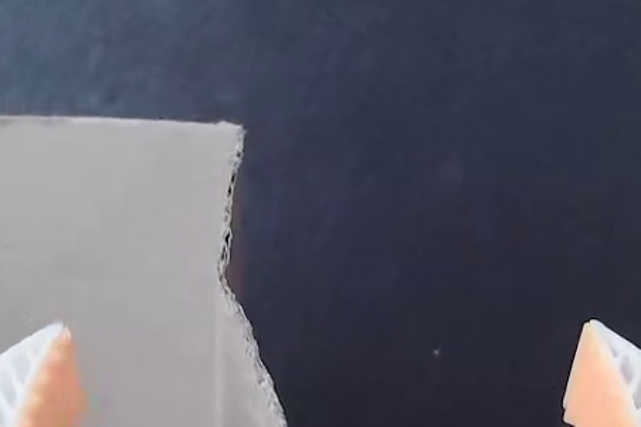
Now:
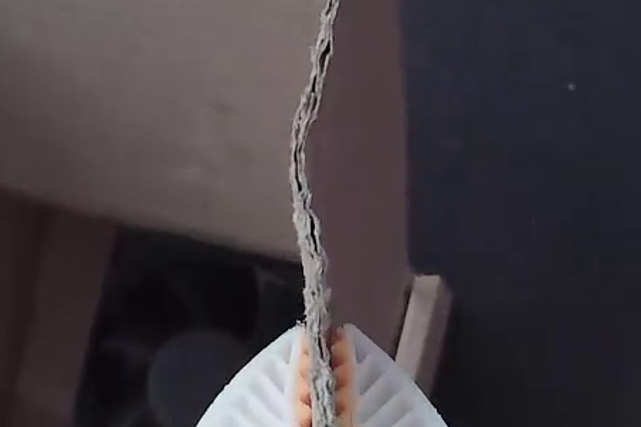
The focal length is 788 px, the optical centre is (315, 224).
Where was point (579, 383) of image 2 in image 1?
out of view
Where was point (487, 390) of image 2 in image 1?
out of view
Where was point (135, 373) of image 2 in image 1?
out of view
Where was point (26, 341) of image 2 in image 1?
out of view
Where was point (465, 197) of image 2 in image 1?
out of view
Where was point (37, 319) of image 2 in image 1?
out of view
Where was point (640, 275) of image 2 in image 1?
out of view
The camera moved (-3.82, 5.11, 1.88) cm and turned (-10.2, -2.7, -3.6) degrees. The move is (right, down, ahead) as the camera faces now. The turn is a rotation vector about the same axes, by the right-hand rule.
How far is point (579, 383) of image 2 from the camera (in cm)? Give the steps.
In image 1: out of view, so can't triangulate
Estimated depth ~ 26.0 cm
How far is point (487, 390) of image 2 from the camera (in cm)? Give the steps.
In image 1: out of view, so can't triangulate
Estimated depth ~ 26.7 cm
